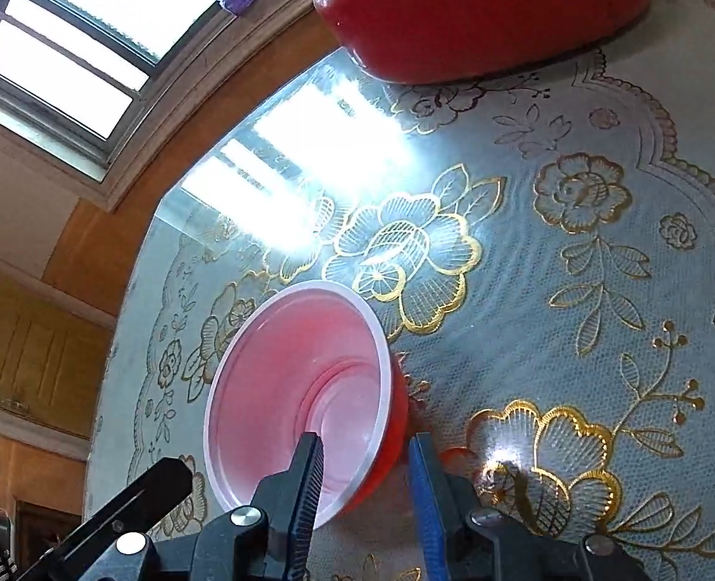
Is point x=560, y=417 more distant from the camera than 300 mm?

No

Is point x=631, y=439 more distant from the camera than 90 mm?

Yes

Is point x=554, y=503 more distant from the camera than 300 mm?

No

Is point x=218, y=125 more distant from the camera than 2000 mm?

No

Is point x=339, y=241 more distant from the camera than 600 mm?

No

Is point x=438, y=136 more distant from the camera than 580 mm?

No

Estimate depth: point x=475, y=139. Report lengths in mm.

243

